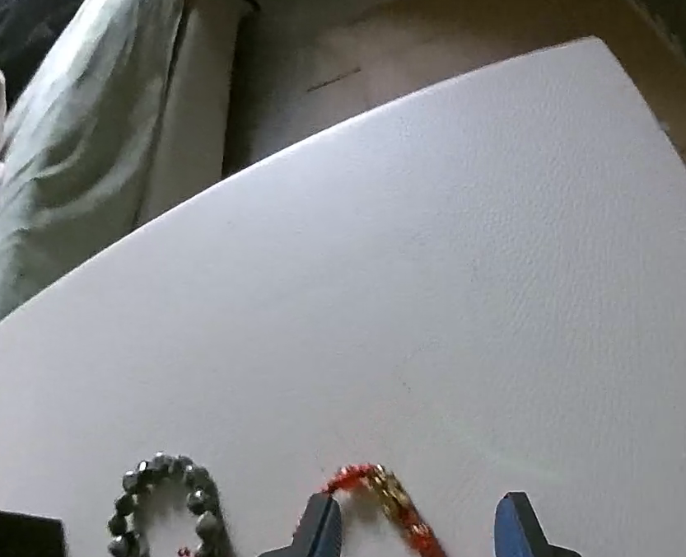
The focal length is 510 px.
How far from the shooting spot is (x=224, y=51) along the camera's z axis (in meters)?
1.031

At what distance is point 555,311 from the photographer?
137 millimetres

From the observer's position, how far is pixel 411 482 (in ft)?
0.440

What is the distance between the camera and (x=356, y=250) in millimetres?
182

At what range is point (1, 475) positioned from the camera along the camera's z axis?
0.799 ft

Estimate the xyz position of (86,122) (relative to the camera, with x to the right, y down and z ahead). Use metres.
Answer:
(-0.322, -0.207, 0.560)

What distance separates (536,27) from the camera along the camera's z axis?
851 mm

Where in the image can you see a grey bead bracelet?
(168, 539)

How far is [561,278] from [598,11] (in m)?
0.954

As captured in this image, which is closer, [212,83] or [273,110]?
[212,83]

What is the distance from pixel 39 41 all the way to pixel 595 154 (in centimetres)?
96.6

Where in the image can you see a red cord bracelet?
(399, 555)

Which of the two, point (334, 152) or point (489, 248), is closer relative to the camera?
point (489, 248)

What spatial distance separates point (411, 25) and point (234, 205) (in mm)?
959

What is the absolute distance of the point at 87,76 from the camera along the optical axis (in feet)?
1.936

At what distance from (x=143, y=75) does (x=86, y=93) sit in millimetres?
154

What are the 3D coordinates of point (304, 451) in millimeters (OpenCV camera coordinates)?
(-13, 55, 155)

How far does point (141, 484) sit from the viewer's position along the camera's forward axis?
0.179m

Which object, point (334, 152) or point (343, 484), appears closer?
point (343, 484)
